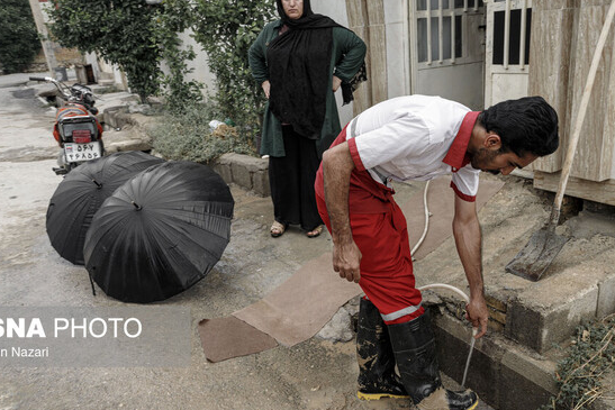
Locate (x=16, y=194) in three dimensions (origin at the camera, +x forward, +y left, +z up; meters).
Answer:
(6.54, 3.75, 0.13)

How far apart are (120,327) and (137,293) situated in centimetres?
24

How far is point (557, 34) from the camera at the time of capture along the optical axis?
3.25 metres

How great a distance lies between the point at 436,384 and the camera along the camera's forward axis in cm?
243

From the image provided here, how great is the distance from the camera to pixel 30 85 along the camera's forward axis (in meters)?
20.6

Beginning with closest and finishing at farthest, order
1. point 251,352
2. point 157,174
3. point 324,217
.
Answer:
point 324,217 → point 251,352 → point 157,174

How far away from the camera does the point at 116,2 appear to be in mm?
9773

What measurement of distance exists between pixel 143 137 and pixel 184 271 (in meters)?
5.19

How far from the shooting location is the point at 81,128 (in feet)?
20.0

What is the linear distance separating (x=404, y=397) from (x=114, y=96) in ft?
46.2

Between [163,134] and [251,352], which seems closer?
[251,352]

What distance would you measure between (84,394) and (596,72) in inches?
136

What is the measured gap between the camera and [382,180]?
224cm

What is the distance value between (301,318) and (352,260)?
1.37 metres

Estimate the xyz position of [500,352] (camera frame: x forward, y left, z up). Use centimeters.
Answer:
(248, -93, -71)

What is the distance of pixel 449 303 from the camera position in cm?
276

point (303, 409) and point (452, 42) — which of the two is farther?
point (452, 42)

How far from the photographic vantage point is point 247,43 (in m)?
5.78

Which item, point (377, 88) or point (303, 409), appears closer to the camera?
point (303, 409)

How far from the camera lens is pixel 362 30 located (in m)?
4.87

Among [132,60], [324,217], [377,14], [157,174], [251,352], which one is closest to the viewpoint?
[324,217]

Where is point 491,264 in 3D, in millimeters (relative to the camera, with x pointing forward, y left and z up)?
(3296, -1175, -379)

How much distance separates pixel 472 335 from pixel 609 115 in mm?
1675
